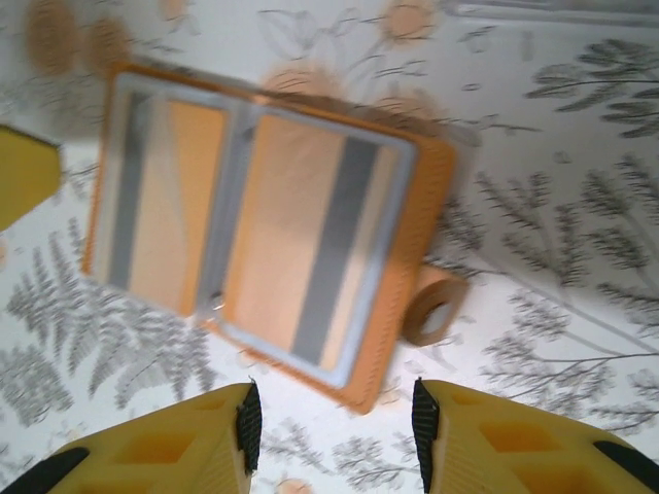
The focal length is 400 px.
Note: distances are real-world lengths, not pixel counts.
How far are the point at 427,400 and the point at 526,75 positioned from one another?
4.05 inches

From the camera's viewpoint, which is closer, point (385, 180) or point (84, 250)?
point (385, 180)

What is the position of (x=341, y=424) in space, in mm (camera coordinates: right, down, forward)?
(4, 73, 165)

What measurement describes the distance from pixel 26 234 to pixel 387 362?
0.718 ft

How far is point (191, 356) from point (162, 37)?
0.478 feet

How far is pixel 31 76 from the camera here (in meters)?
0.209

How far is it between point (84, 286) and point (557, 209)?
0.742 feet

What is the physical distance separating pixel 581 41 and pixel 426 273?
0.083 meters

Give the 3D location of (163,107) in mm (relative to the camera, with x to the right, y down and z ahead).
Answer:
(-69, -57, 162)

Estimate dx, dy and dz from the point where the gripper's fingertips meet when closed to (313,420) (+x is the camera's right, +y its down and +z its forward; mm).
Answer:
(-9, 38, 77)

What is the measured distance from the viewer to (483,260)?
136mm

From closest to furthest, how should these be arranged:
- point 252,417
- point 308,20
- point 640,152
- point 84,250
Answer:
1. point 252,417
2. point 640,152
3. point 308,20
4. point 84,250

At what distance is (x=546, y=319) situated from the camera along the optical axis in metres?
0.131

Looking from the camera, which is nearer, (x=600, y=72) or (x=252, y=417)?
(x=252, y=417)

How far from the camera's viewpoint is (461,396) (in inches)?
3.14

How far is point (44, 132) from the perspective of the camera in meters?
0.211

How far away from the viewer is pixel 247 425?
8.1 centimetres

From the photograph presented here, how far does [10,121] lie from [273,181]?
0.178m

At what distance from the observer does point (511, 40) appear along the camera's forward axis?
0.124 m

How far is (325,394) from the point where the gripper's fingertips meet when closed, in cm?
6.7

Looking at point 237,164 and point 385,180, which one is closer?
point 385,180

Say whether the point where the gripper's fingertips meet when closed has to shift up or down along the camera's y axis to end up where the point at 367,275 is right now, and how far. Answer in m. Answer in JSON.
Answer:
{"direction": "up", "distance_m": 0.026}

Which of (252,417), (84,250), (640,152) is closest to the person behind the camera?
(252,417)

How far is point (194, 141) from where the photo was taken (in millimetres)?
157

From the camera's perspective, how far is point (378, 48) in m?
0.140

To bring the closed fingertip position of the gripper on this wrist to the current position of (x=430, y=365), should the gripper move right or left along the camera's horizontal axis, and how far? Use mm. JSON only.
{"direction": "right", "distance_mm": 35}

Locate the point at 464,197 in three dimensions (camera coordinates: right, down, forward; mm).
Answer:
(45, -17, 135)
